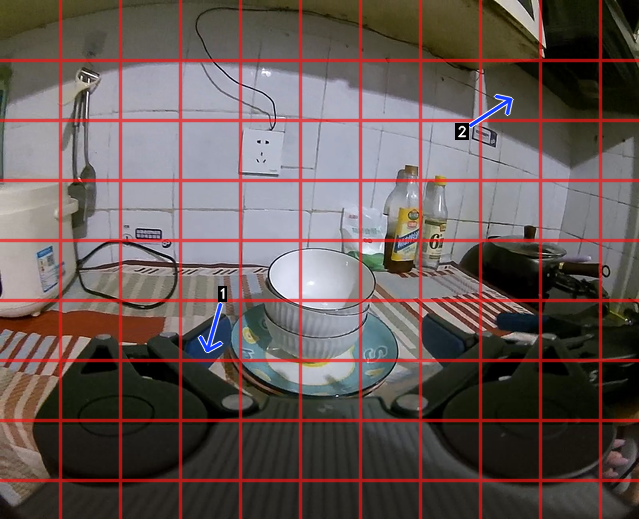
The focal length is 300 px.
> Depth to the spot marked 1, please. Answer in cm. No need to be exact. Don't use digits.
eleven centimetres
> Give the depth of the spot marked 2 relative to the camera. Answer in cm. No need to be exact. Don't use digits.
seventy-five centimetres
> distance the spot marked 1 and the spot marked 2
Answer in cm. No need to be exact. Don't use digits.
one hundred seven centimetres
